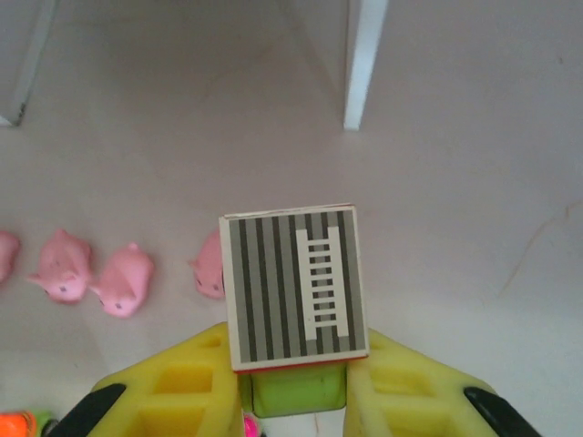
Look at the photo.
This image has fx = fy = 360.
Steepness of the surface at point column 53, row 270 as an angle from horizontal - 4 deg
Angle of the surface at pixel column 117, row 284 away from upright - 82 deg
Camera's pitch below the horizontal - 74 deg
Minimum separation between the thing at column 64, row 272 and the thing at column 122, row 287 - 1.3cm
